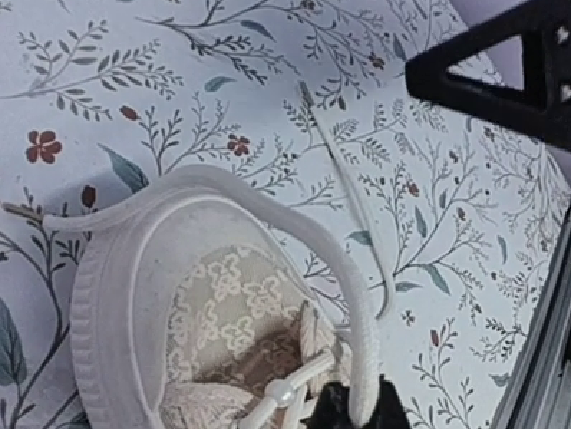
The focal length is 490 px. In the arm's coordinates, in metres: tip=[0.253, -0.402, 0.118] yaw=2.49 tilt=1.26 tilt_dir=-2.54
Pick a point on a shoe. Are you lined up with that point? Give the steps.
Shoe: pixel (207, 349)
Where the gripper would land, going straight down: (216, 420)
Error right in the picture ≈ 0.001 m
Error up in the picture ≈ 0.026 m
Picture right, in the arm's axes = (cos(yaw), sin(yaw)) = (cos(2.49), sin(2.49)) = (-0.795, 0.606)
Picture up, in the arm's axes = (-sin(yaw), cos(yaw)) = (-0.606, -0.795)
Move = error right × picture right + error up × picture up = 0.001 × (-0.795, 0.606) + 0.026 × (-0.606, -0.795) = (-0.017, -0.020) m
New position = tip + move = (0.253, -0.402) + (-0.017, -0.020) = (0.236, -0.422) m
Length of the move = √((-0.017)² + (-0.020)²) = 0.026 m
Lined up (within 0.02 m)? 0.026 ≥ 0.02, so no
